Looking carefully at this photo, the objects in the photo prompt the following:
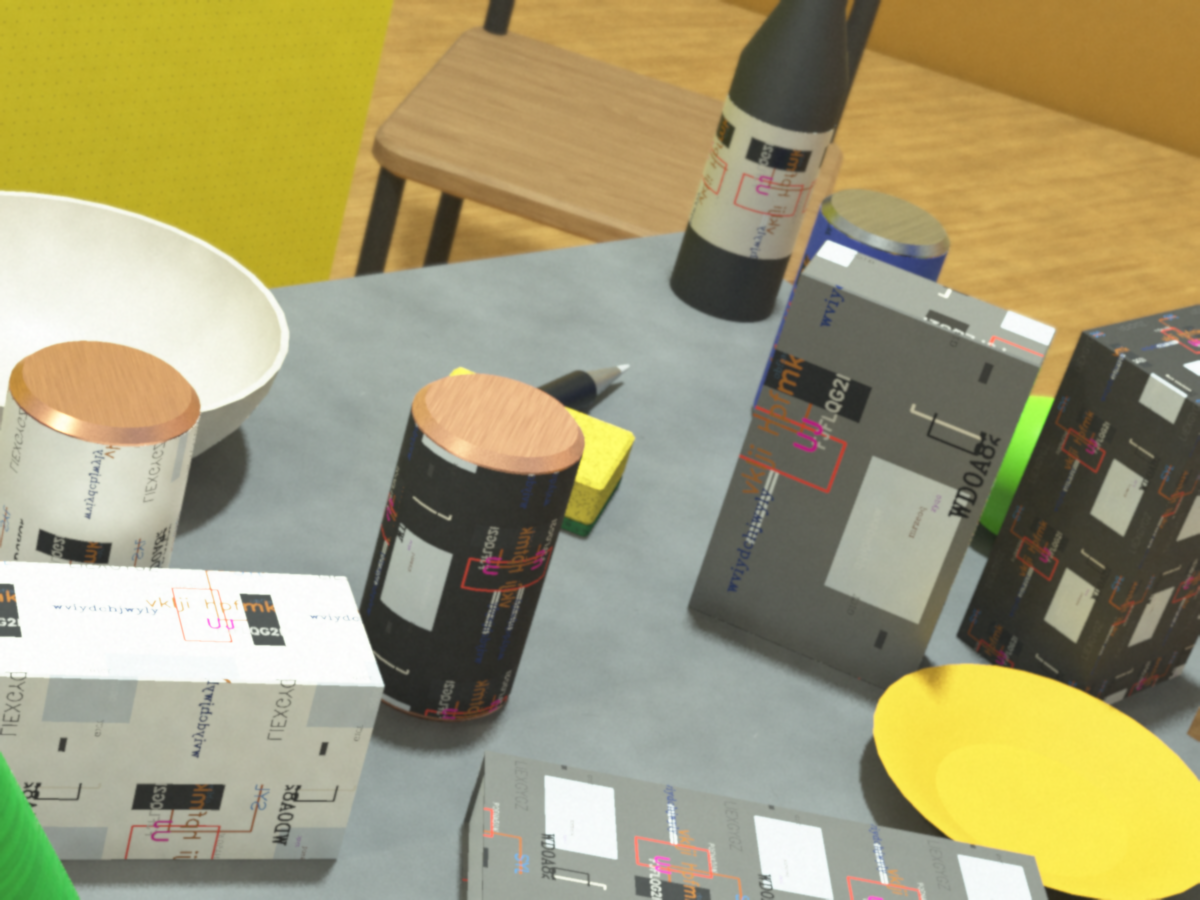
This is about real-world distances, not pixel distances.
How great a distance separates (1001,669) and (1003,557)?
0.055 metres

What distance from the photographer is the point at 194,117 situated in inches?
59.62

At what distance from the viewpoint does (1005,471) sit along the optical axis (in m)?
1.102

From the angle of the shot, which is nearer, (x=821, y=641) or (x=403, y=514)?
(x=403, y=514)

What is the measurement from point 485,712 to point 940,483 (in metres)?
0.209

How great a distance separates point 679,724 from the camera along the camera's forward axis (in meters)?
0.934

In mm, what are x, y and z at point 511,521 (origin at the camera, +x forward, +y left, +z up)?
(845, 32, -26)

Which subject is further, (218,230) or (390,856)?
(218,230)

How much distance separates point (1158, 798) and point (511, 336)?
412mm

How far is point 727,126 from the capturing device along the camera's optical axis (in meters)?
1.233

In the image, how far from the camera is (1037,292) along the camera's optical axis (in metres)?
3.568

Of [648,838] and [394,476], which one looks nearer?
[648,838]

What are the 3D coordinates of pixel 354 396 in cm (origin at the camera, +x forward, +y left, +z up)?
(109.2, 11.5, 2.5)

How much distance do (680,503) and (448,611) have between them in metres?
0.245

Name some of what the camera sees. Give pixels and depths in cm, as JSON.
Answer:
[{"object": "plate", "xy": [1043, 779], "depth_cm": 96.2}]

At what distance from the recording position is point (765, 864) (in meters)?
0.816

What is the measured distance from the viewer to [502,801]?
2.650 ft

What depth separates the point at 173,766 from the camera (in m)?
0.766
